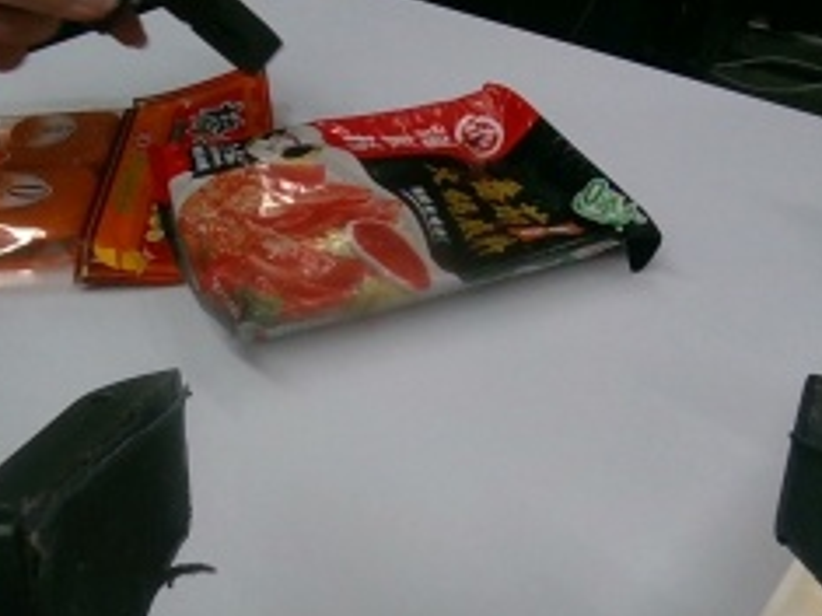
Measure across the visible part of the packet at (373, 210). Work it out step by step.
True span ≈ 19.5 cm
Edge pixels: (175, 248), (595, 169)
Span in pixels = √((595 - 175)² + (248 - 169)²) = 427 px
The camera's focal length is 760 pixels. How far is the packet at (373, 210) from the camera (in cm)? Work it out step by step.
Depth = focal length × true span / span in pixels = 760 × 19.5 / 427 = 34.7 cm
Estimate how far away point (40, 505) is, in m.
0.063
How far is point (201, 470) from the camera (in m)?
0.277
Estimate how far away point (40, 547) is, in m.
0.062
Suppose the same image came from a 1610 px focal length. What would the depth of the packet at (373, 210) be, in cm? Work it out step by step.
Depth = focal length × true span / span in pixels = 1610 × 19.5 / 427 = 73.5 cm
